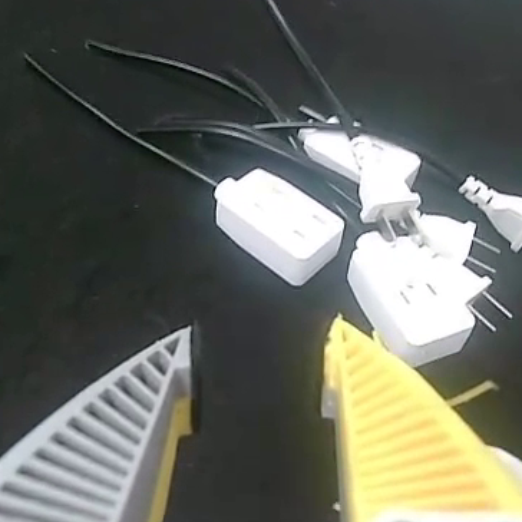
Let's figure out how wide the plug at pixel (x=276, y=224) is. Answer in millimetres. Return JSON.
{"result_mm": 33}
What does the corded socket block at pixel (x=423, y=324) measure across, in millimetres? Return JSON.
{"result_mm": 29}
Okay, and how long is the corded socket block at pixel (x=423, y=324), in millimetres? Return JSON.
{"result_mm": 56}
how long the plug at pixel (x=276, y=224) in real life
Answer in millimetres. Return JSON.
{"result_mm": 57}
How far is the plug at pixel (x=276, y=224) away from the corded socket block at pixel (x=423, y=324), in millimetres? Return JSON.
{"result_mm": 69}
